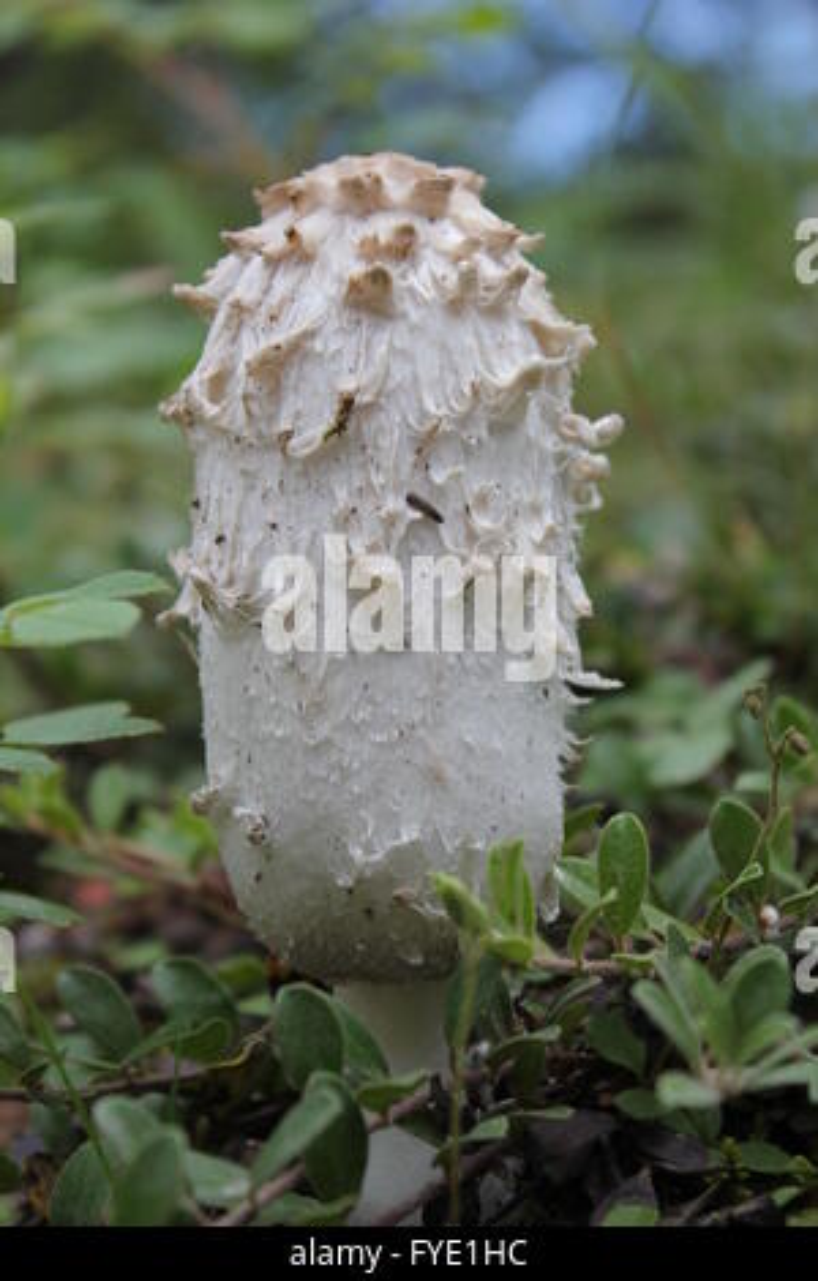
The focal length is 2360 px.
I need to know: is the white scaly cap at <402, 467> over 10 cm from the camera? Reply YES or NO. YES
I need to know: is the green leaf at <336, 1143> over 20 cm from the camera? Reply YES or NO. YES
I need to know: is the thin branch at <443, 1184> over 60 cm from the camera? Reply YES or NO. NO
